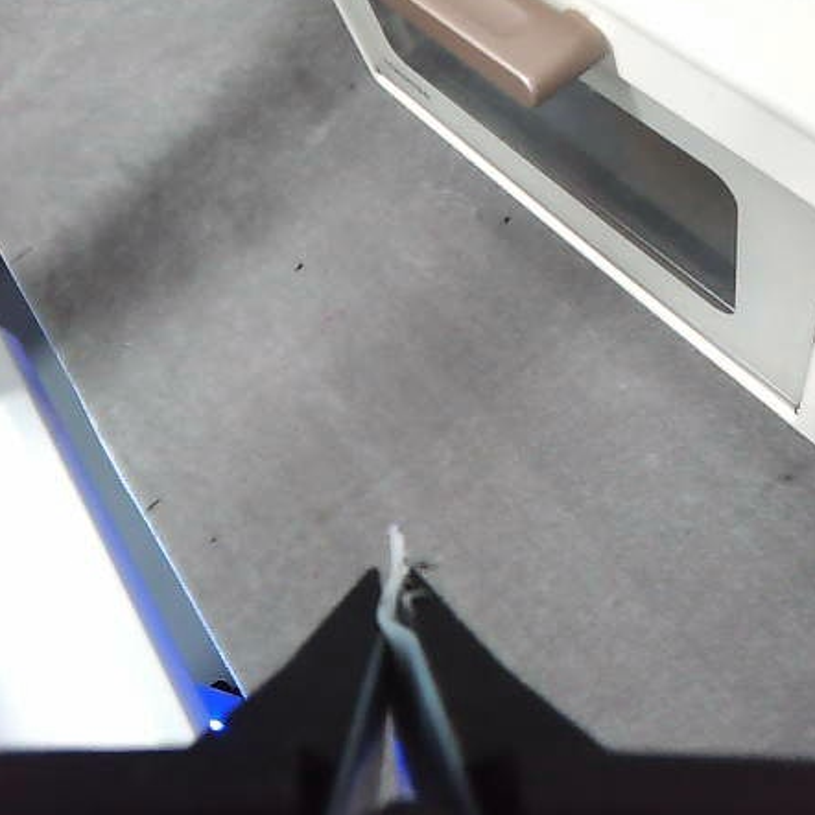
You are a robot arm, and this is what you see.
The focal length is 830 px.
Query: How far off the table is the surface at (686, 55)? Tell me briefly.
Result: It's 0.194m up.
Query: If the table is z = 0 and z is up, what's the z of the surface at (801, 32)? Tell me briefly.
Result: Its height is 0.205m.
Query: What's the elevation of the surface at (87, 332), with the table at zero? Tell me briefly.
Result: It's 0.000m up.
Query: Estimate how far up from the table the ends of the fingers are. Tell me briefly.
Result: I'd estimate 0.246m.
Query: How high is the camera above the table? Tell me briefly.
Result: It's 0.373m up.
